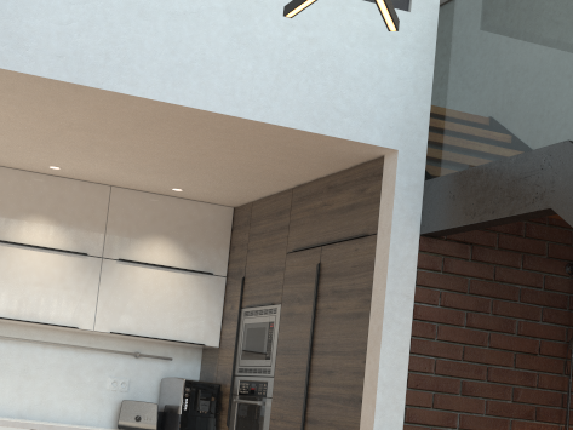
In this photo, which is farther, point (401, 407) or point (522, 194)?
point (401, 407)

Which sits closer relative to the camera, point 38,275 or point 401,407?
point 401,407

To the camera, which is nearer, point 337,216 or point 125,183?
point 337,216

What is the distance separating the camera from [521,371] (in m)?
5.51

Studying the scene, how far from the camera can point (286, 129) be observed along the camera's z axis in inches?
203

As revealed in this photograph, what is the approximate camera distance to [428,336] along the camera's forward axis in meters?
5.30

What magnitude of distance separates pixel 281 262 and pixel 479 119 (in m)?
1.70

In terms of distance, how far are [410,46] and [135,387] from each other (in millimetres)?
3030

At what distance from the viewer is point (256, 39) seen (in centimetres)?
510

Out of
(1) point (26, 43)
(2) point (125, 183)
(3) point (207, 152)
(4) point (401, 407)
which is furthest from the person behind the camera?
(2) point (125, 183)

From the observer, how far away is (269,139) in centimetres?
538

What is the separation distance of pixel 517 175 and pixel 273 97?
117 centimetres

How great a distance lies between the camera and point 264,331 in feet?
25.5

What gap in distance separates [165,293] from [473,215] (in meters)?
2.60

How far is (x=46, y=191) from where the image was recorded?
668cm

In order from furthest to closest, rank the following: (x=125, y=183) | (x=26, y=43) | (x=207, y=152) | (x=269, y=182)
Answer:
1. (x=125, y=183)
2. (x=269, y=182)
3. (x=207, y=152)
4. (x=26, y=43)

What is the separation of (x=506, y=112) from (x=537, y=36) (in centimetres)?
34

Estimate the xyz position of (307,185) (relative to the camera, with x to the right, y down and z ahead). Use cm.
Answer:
(11, -16, 624)

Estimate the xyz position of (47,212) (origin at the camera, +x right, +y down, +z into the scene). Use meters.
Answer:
(-1.50, -0.02, 6.67)

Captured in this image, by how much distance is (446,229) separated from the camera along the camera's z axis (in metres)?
5.16

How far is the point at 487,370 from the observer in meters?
5.43

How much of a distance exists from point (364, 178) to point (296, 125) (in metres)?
0.65

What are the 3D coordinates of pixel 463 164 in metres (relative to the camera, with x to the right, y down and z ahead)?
(0.82, -0.23, 5.20)
